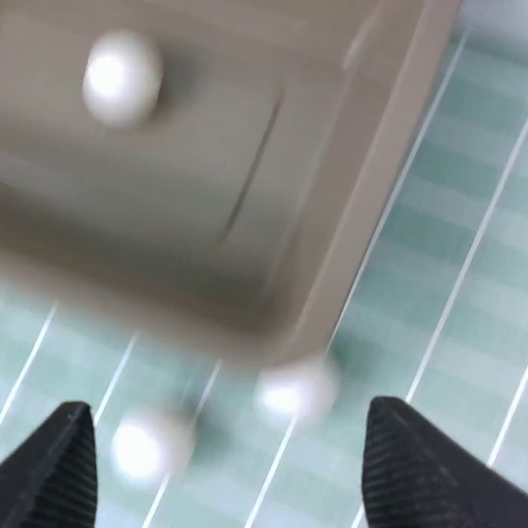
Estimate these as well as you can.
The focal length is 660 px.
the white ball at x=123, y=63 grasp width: 3.9 centimetres
